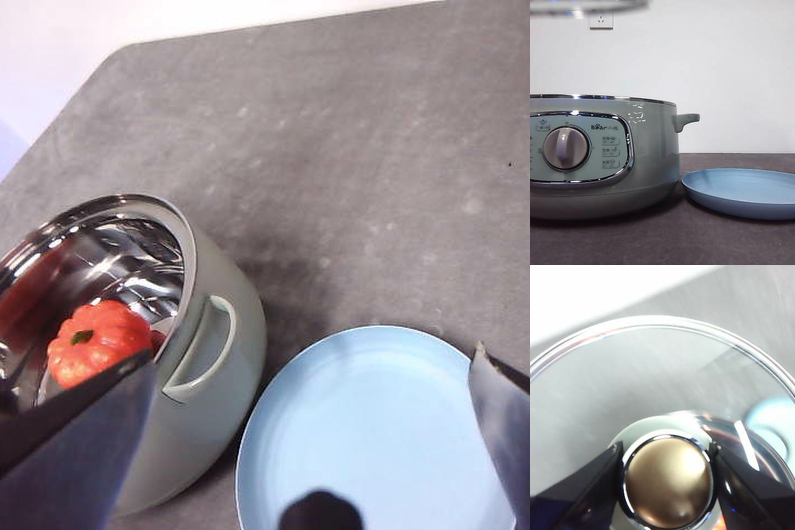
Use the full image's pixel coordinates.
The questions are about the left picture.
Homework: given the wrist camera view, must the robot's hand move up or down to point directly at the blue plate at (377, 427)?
down
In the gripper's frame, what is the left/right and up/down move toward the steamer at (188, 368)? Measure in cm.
8.2 cm to the left, then 11.1 cm down
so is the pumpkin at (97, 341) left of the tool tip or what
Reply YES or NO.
YES
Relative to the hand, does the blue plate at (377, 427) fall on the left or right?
right
